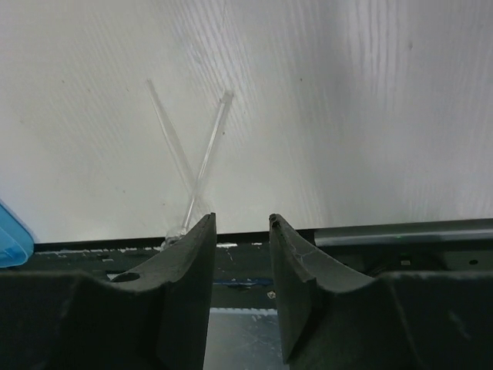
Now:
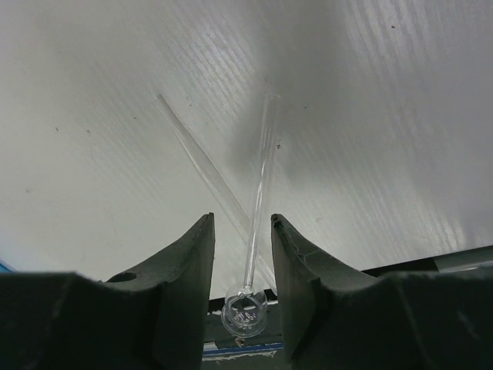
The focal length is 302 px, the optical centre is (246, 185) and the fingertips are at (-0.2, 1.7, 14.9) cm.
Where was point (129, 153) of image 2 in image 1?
[117, 112]
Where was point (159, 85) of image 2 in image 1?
[150, 73]
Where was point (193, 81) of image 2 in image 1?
[175, 77]
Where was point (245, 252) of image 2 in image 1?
[187, 203]
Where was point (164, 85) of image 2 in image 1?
[153, 73]
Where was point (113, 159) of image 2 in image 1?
[102, 114]
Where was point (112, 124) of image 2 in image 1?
[108, 89]
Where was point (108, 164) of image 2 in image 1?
[97, 116]
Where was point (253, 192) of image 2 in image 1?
[201, 160]
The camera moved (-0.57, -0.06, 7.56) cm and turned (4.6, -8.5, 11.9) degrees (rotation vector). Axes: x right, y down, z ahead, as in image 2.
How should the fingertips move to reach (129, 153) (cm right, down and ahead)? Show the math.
In image 1: (117, 112)
Lens distortion: small
Without the rotation = (117, 112) rotated by (-4.6, 8.5, -11.9) degrees = (159, 162)
Parallax in x = 159 - 129 = 30 px
Pixels from centre = 159 - 246 = -87 px
Depth = (focal length * move right - pixels from centre * move ahead) / parallax = (302 * (-0.57) - (-87) * 7.56) / 30 = (-172.14 - (-657.72)) / 30 = 485.58 / 30 = 16.2 cm
Right of the camera = (x - centre x) * depth / focal length = (129 - 246) * 16.2 / 302 = -6.3 cm
Down from the camera = (y - centre y) * depth / focal length = (153 - 185) * 16.2 / 302 = -1.7 cm
Offset = (right, down, depth) - fingertips = (-6.3, -1.7, 16.2) - (-0.2, 1.7, 14.9) = (-6.1, -3.4, 1.3) cm
Between the fingers? no
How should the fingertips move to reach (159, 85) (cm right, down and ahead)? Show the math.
In image 1: (150, 73)
Lens distortion: small
Without the rotation = (150, 73) rotated by (-4.6, 8.5, -11.9) degrees = (182, 120)
Parallax in y = 120 - 85 = 35 px
Pixels from centre = 120 - 185 = -65 px
Depth = (focal length * move down - pixels from centre * move ahead) / parallax = (302 * (-0.06) - (-65) * 7.56) / 35 = (-18.12 - (-491.4)) / 35 = 473.28 / 35 = 13.5 cm
Right of the camera = (x - centre x) * depth / focal length = (159 - 246) * 13.5 / 302 = -3.9 cm
Down from the camera = (y - centre y) * depth / focal length = (85 - 185) * 13.5 / 302 = -4.5 cm
Offset = (right, down, depth) - fingertips = (-3.9, -4.5, 13.5) - (-0.2, 1.7, 14.9) = (-3.7, -6.2, -1.4) cm
Between the fingers? no
